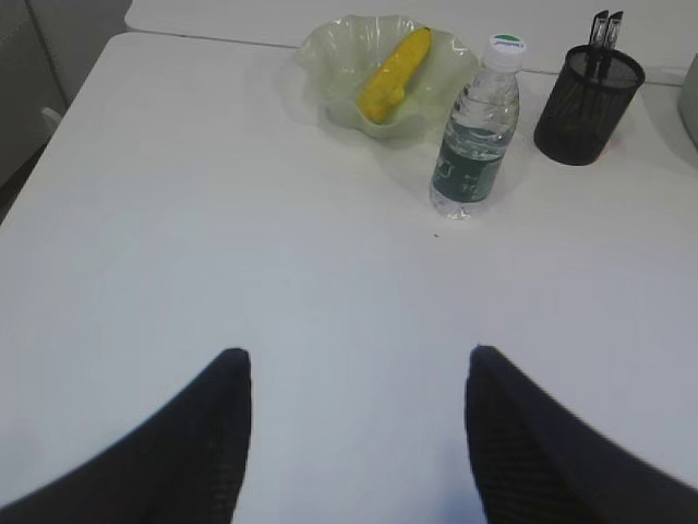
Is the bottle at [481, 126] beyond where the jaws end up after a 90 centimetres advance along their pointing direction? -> No.
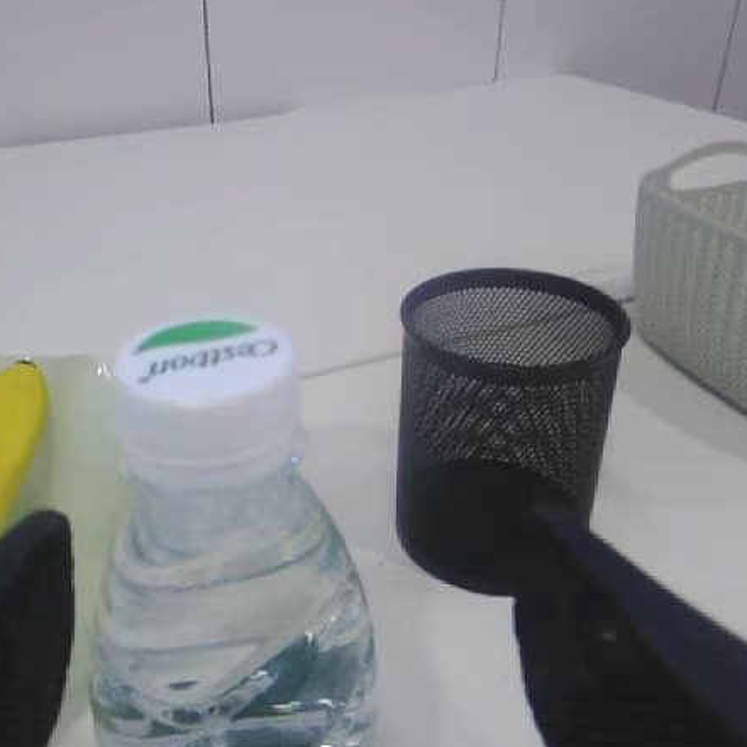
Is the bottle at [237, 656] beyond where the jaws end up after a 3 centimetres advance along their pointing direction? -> No.
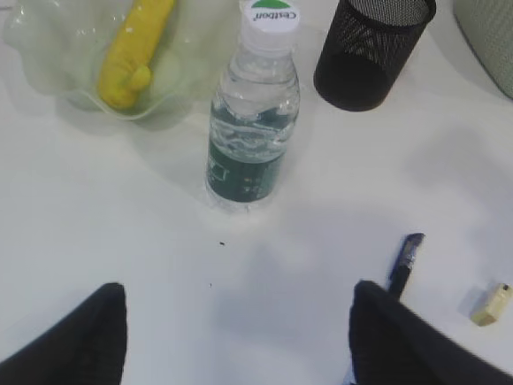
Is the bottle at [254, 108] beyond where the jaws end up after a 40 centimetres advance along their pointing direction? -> No.
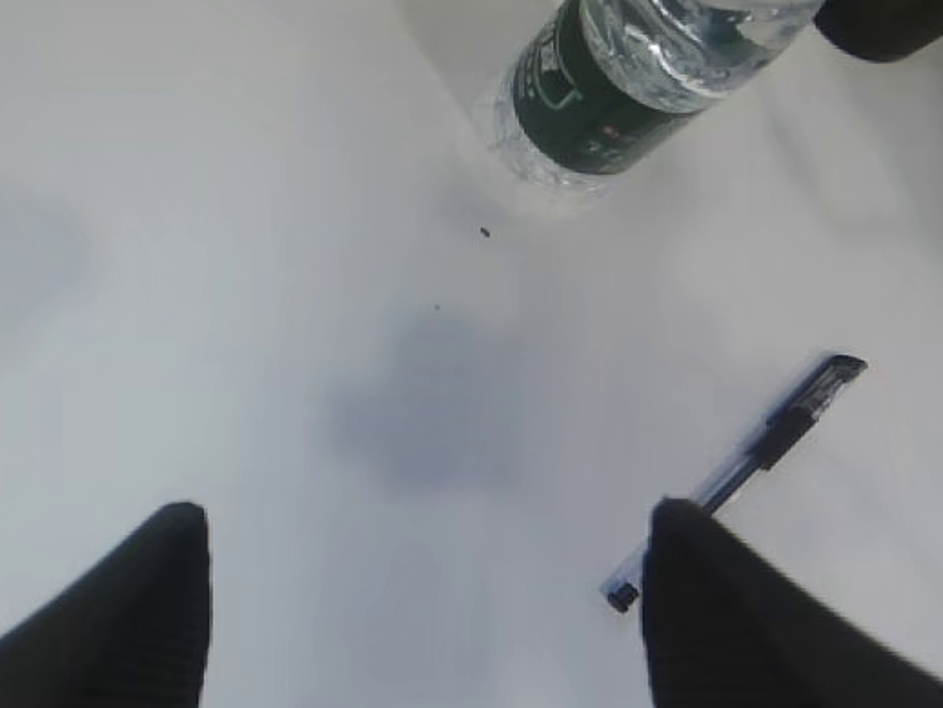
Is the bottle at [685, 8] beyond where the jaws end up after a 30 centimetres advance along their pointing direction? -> No.
